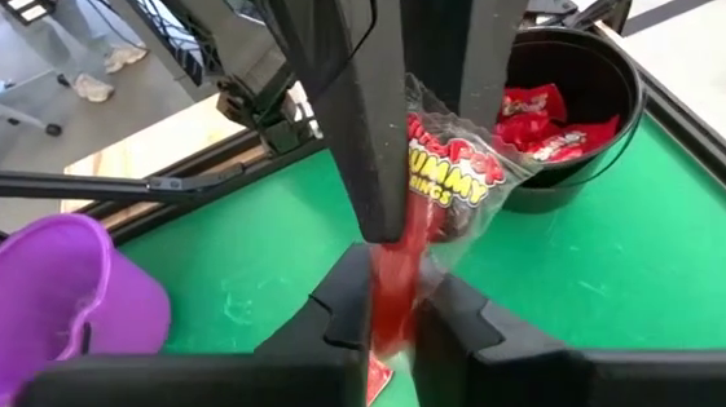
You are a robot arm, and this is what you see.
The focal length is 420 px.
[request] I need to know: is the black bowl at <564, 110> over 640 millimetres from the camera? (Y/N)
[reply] N
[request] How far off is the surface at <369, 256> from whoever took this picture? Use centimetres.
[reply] It's 9.7 centimetres away.
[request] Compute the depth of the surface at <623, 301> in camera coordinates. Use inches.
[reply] Around 14.1 inches.
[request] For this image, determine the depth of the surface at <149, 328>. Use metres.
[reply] Estimated at 0.423 metres.
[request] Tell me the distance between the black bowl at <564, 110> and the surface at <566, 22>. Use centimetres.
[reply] It's about 15.2 centimetres.
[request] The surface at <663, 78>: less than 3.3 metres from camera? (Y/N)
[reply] Y
